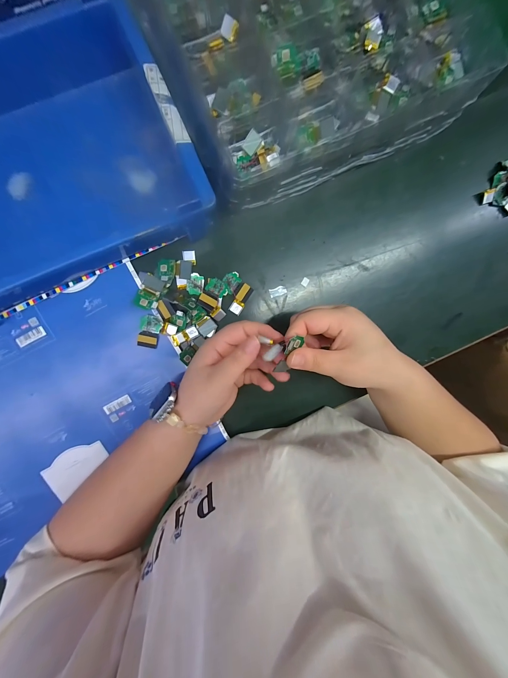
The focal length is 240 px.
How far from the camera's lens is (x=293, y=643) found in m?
0.15

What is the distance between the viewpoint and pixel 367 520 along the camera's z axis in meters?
0.18

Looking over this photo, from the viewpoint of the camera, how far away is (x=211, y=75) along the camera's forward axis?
0.24 metres

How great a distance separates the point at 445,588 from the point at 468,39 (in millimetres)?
489

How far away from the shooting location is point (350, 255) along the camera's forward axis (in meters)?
0.31

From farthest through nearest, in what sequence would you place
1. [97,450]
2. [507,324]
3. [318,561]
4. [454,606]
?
[507,324], [97,450], [318,561], [454,606]

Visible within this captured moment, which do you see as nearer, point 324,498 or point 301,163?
point 324,498

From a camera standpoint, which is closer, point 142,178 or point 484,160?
point 142,178

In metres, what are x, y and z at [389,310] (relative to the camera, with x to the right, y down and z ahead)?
(0.182, -0.038, 0.326)

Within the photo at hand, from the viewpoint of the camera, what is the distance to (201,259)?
0.967ft

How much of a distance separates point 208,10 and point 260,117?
0.337 feet

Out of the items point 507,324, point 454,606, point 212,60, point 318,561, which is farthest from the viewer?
point 507,324

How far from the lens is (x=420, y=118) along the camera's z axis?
262mm

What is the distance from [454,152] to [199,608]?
0.54 m

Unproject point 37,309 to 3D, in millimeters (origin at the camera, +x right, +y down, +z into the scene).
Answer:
(-246, -33, 278)

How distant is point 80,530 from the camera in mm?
238

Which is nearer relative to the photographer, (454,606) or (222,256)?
(454,606)

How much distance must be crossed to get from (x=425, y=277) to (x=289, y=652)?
387mm

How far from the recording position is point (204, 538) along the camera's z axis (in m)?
0.19

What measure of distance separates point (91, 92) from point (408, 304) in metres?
0.45

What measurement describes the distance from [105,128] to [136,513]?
409mm

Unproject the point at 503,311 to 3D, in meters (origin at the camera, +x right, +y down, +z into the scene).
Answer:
(0.356, -0.040, 0.349)

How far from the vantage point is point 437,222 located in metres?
0.32
